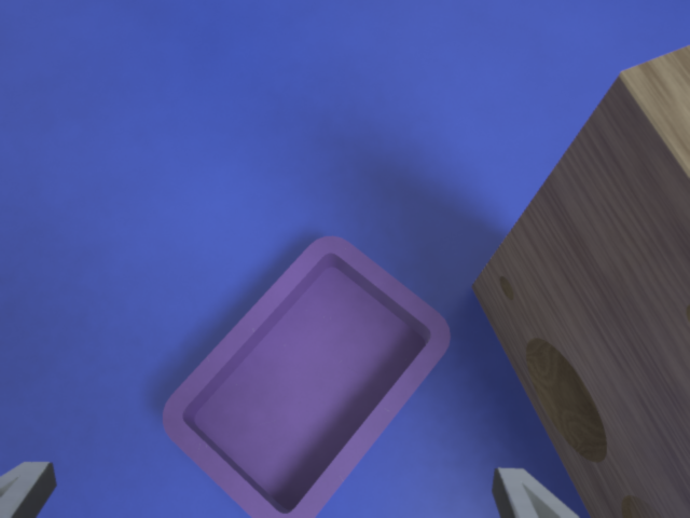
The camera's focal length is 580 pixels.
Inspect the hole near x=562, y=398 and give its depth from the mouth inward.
0.7 inches.
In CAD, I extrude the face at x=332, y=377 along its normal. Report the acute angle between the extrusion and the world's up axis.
0°.
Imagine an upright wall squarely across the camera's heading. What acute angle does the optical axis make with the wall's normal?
71°.
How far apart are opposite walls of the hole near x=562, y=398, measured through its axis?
1.8 inches.
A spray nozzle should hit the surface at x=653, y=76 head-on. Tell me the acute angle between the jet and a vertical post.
0°.
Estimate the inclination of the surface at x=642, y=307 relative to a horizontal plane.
90°.
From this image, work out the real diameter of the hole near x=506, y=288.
0.4 inches.
